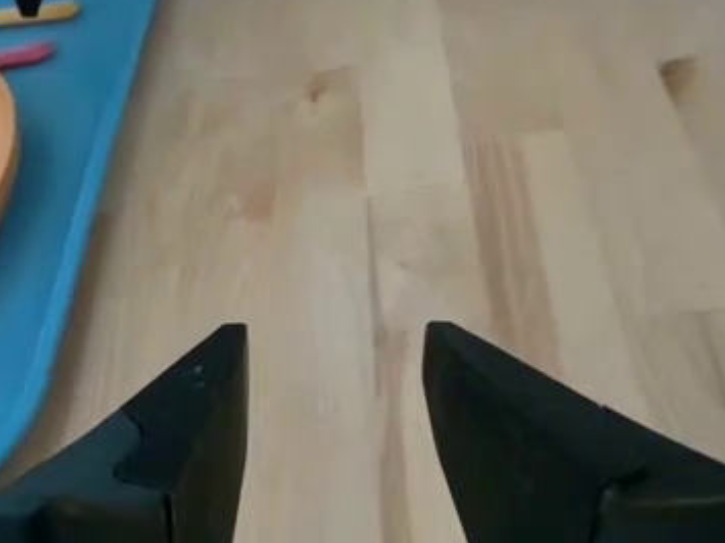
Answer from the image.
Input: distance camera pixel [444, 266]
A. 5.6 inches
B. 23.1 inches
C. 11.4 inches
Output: C.
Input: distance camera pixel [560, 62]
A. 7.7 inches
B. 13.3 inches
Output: B.
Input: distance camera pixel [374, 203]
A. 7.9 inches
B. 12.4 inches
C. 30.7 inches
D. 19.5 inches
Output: B.
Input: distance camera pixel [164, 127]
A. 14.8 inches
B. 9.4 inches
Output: A.
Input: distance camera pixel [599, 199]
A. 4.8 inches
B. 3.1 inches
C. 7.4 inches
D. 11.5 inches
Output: D.
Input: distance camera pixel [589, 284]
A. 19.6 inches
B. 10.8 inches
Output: B.
